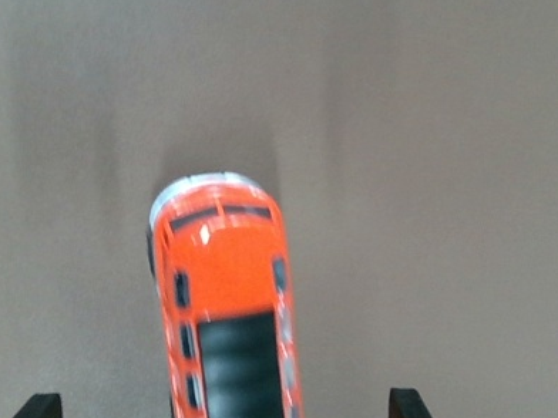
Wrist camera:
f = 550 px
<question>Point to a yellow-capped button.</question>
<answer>not in this picture</answer>
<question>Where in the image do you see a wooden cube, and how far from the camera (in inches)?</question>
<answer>not in the image</answer>
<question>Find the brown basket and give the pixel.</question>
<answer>not found</answer>
<question>The bus is less than 3.4 in from camera, true?</question>
<answer>nope</answer>
